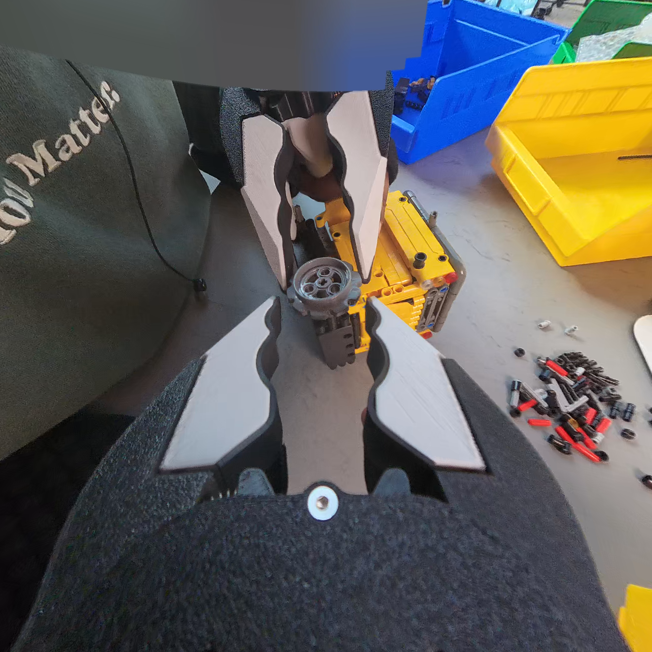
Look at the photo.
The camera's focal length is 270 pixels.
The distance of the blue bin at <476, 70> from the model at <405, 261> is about 31.4 cm.
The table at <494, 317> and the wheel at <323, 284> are 21.0 cm apart.
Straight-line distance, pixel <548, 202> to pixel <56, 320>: 42.9 cm.
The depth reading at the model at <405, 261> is 18.9 cm.
